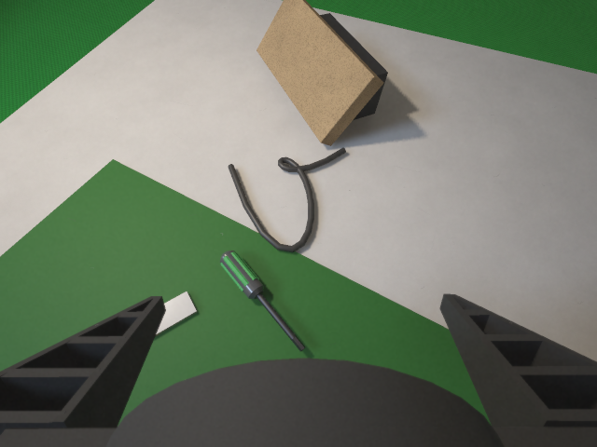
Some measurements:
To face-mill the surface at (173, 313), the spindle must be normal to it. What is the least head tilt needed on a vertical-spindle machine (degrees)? 0
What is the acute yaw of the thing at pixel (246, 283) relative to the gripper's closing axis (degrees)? 49
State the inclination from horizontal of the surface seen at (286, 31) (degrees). 54
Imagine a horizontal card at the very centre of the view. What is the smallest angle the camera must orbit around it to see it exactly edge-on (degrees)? 59
